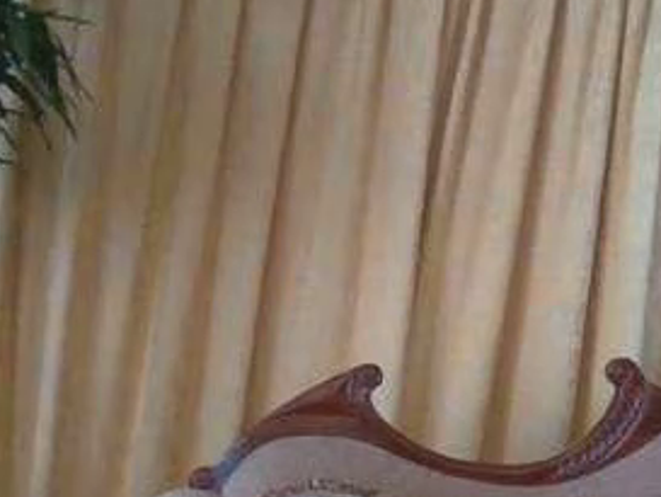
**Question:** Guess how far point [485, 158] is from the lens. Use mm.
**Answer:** Around 2621mm.

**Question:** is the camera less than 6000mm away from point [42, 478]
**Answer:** Yes.

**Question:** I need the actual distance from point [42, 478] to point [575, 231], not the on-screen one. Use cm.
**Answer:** Somewhere around 155cm.

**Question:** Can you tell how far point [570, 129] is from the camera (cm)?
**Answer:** Roughly 260cm.

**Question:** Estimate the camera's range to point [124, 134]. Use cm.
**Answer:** Roughly 266cm.

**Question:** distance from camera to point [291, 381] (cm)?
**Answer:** About 259cm.

